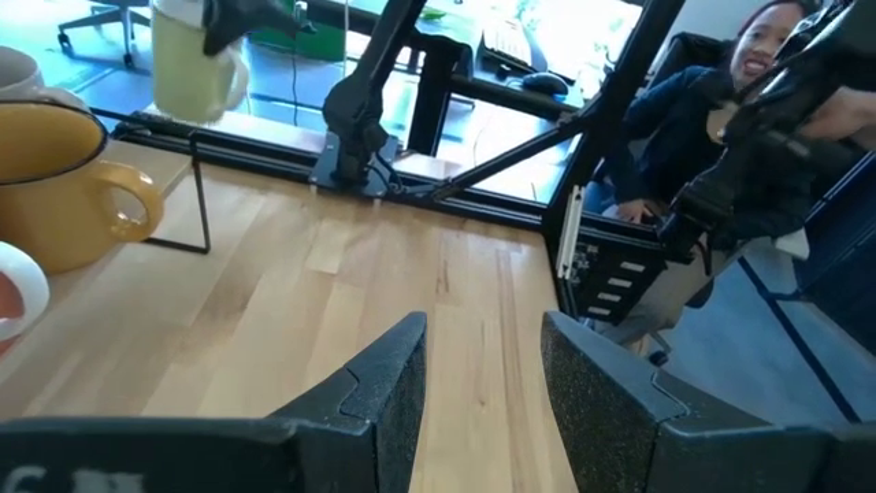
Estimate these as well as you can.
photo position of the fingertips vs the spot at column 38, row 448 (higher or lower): Higher.
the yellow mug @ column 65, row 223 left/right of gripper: Left.
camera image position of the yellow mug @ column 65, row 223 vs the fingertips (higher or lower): Higher.
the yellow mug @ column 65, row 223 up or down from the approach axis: Down.
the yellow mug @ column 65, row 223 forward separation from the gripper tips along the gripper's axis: 0.220 m.
